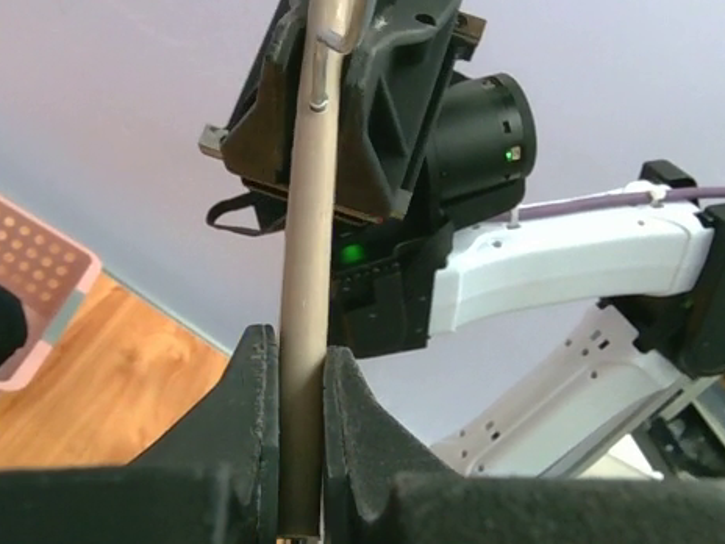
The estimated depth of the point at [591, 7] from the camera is 70.1 cm.
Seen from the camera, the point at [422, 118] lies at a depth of 24.1 cm.
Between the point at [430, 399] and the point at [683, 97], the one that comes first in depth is the point at [683, 97].
